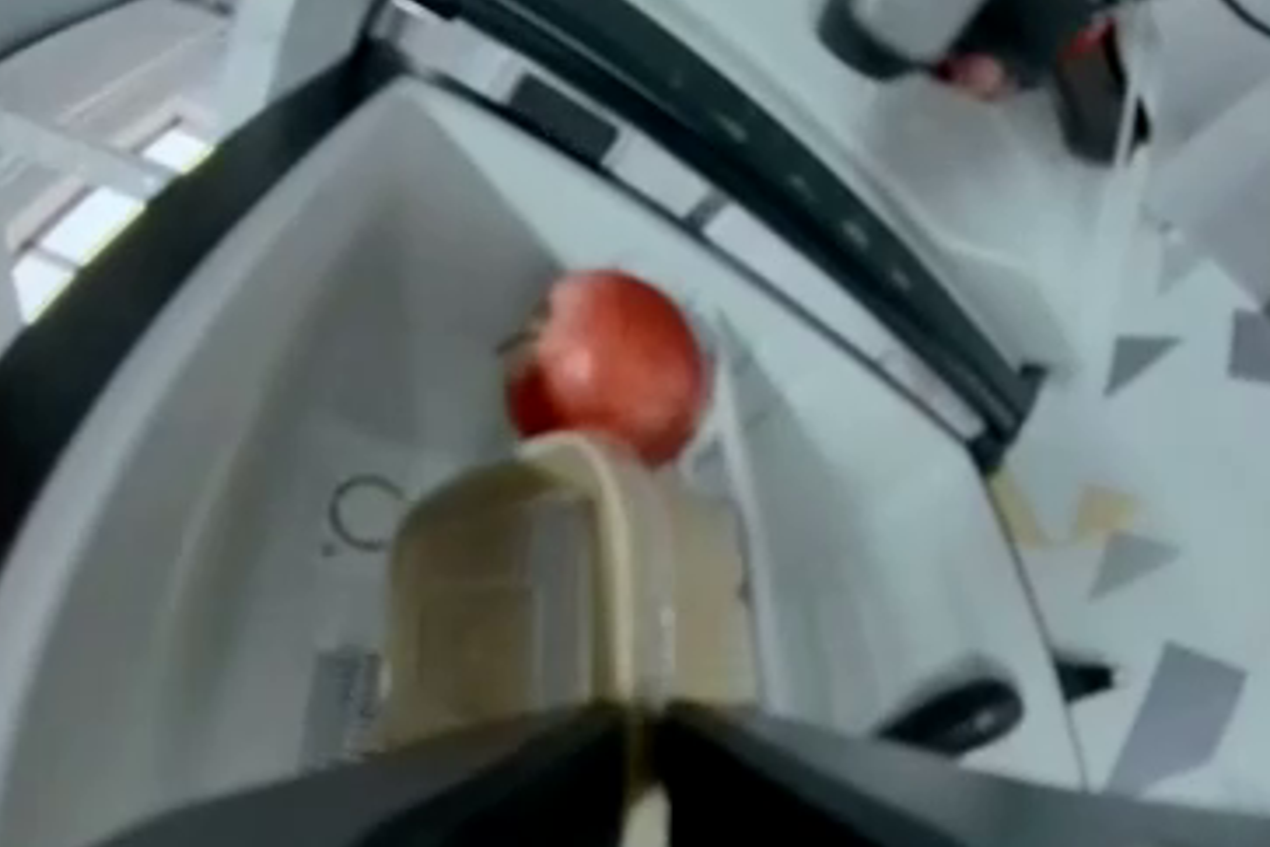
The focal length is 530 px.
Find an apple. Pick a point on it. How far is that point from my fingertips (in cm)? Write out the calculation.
Where the fingertips would meet: pixel (671, 686), depth ≈ 11.0 cm
Apple: pixel (603, 365), depth ≈ 17.8 cm
Forward = object depth - fingertip depth = 17.8 - 11.0 = 6.8 cm
Right of the fingertips ≈ -1.9 cm
Down from the fingertips ≈ -8.0 cm
Total distance = sqrt(forward^2 + right^2 + down^2) = sqrt(6.8^2 + (-1.9)^2 + (-8.0)^2) = 10.7 cm
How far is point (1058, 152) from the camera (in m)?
0.280
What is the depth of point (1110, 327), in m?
0.318
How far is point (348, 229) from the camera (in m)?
0.173
